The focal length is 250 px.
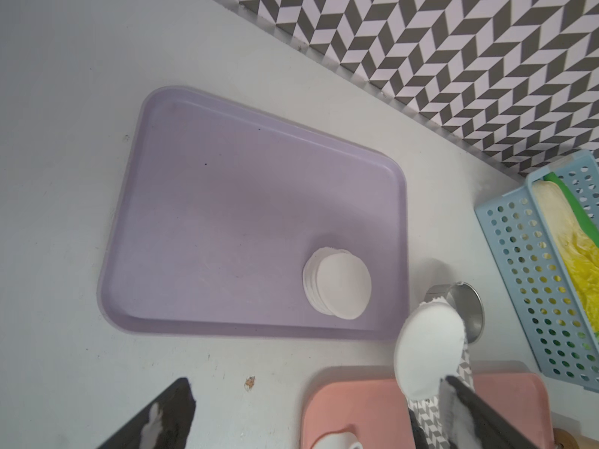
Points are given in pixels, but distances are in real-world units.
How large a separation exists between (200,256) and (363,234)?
206 mm

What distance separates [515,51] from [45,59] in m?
0.566

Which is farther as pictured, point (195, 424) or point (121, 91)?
point (121, 91)

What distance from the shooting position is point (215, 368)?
237 mm

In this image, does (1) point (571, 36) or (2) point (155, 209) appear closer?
(2) point (155, 209)

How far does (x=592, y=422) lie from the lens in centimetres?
42.0

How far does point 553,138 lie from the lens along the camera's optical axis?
1.491ft

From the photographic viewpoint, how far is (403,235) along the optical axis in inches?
14.27

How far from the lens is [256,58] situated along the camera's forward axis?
35.5 centimetres

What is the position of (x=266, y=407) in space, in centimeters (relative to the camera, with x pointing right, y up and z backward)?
(-3.3, -17.1, -24.4)

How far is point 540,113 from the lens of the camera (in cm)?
42.5

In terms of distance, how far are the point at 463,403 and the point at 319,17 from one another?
0.428m

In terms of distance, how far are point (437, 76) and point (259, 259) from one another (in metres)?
0.387

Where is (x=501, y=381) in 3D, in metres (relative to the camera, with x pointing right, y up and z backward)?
(0.286, -0.208, -0.349)

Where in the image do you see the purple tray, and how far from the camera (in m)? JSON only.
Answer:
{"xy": [234, 213], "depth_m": 0.281}

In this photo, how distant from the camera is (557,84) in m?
0.384

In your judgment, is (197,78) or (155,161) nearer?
(155,161)

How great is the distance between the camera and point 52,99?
247 millimetres
